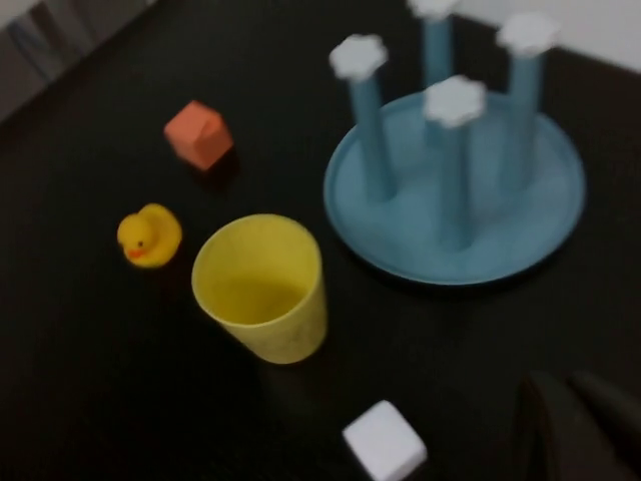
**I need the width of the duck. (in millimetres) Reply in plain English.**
I'd put it at 48 mm.

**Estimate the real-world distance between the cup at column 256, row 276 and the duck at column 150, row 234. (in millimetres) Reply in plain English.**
About 102 mm, straight-line.

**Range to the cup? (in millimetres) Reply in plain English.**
Around 416 mm.

